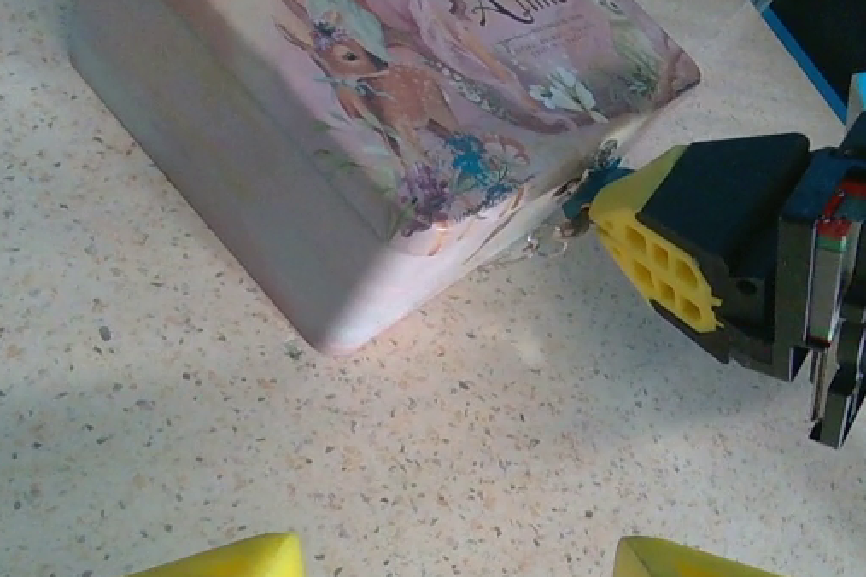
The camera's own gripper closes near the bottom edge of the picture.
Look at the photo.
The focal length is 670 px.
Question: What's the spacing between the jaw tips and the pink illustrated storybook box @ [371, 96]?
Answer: The fingertips are 16.2 centimetres from the pink illustrated storybook box @ [371, 96].

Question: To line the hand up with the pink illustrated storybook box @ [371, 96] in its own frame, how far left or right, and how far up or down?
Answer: To center the pink illustrated storybook box @ [371, 96] on the tool axis, the gripper moves 2.9 centimetres to the left and 4.2 centimetres up.

